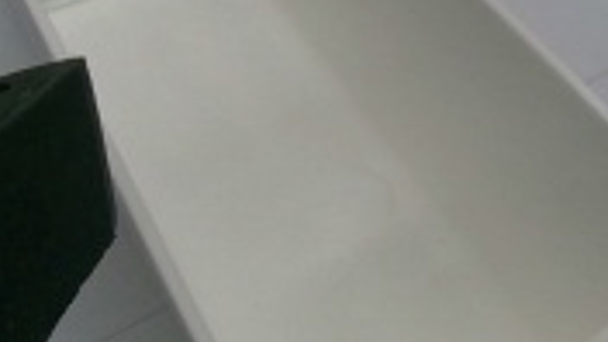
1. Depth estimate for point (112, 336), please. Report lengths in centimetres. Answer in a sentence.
Point (112, 336) is at a depth of 23 cm.
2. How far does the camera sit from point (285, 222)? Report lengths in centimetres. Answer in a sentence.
Point (285, 222) lies at roughly 25 cm from the camera.
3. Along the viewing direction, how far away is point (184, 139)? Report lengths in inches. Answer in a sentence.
Point (184, 139) lies at roughly 11 in from the camera.
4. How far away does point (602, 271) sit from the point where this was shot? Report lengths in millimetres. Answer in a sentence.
The camera is separated from point (602, 271) by 174 mm.
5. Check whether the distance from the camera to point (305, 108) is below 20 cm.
no
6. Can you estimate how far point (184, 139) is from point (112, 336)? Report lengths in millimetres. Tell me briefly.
Straight-line distance, point (112, 336) to point (184, 139): 71 mm.
